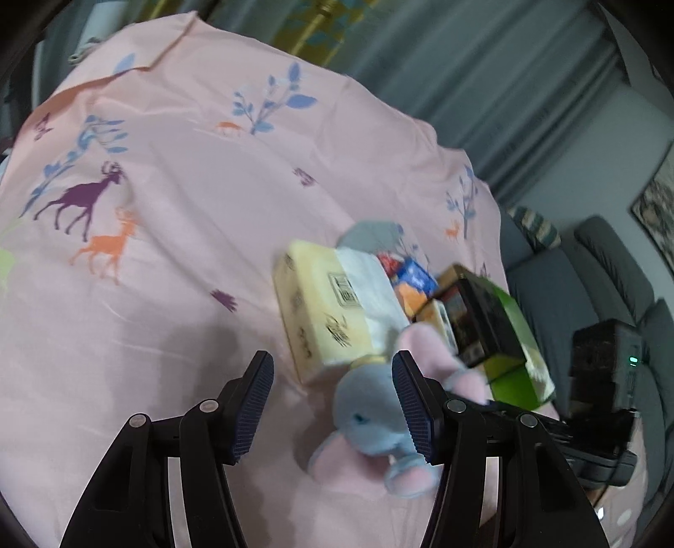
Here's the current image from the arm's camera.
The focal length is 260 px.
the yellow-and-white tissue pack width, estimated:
5 in
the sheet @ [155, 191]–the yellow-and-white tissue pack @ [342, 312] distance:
10 in
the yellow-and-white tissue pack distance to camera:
8 in
